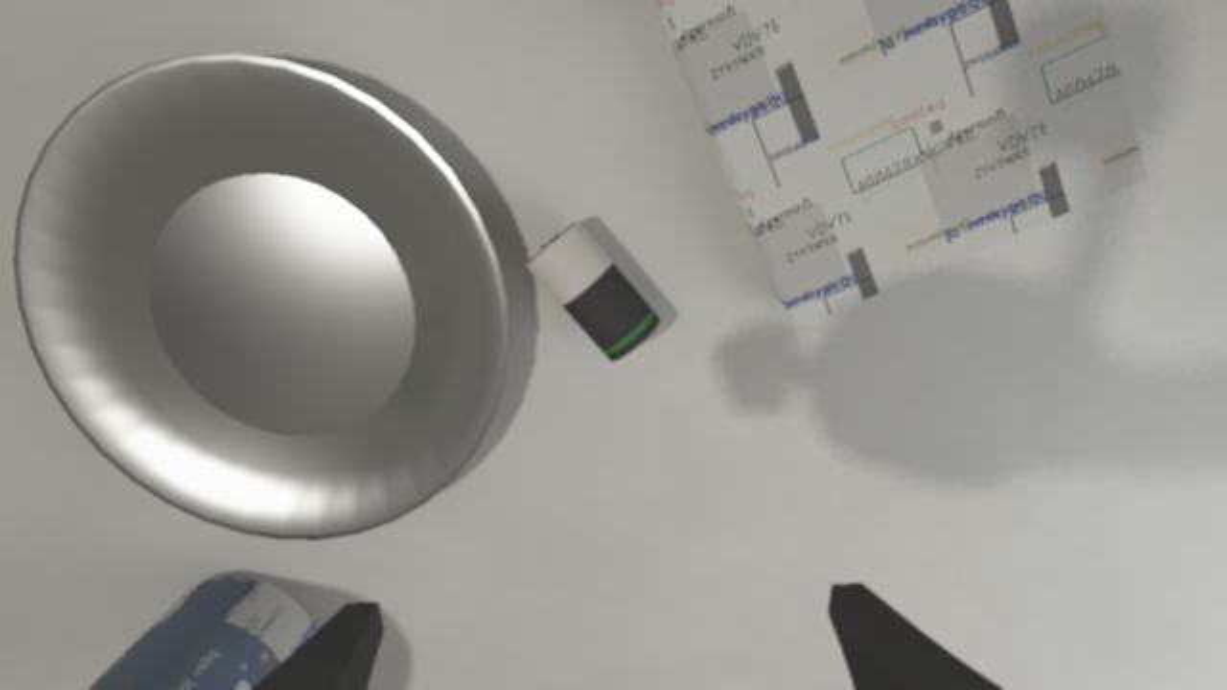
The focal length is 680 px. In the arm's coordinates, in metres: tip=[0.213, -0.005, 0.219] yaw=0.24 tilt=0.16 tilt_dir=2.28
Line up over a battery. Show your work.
Battery: pixel (595, 292)
Going straight down, the gripper lands at: (628, 344)
Offset right in the picture ~ -0.011 m
Offset up in the picture ~ 0.027 m
Picture right, in the arm's axes = (cos(yaw), sin(yaw)) = (cos(0.24), sin(0.24)) = (0.971, 0.238)
Picture up, in the arm's axes = (-sin(yaw), cos(yaw)) = (-0.238, 0.971)
Move = offset right * picture right + offset up * picture up = -0.011 * (0.971, 0.238) + 0.027 * (-0.238, 0.971) = (-0.017, 0.024) m
New position = tip + move = (0.213, -0.005) + (-0.017, 0.024) = (0.196, 0.019) m
Length of the move = sqrt((-0.017)**2 + 0.024**2) = 0.029 m
Lined up before the move (within 0.02 m)? 0.029 >= 0.02, so no
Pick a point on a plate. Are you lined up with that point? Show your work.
Plate: pixel (261, 296)
Going straight down, the gripper lands at: (628, 344)
Offset right in the picture ~ -0.150 m
Offset up in the picture ~ 0.023 m
Picture right, in the arm's axes = (cos(yaw), sin(yaw)) = (cos(0.24), sin(0.24)) = (0.971, 0.238)
Picture up, in the arm's axes = (-sin(yaw), cos(yaw)) = (-0.238, 0.971)
Move = offset right * picture right + offset up * picture up = -0.150 * (0.971, 0.238) + 0.023 * (-0.238, 0.971) = (-0.151, -0.013) m
New position = tip + move = (0.213, -0.005) + (-0.151, -0.013) = (0.062, -0.018) m
Length of the move = sqrt((-0.151)**2 + (-0.013)**2) = 0.152 m
Lined up (within 0.02 m)? 0.152 >= 0.02, so no
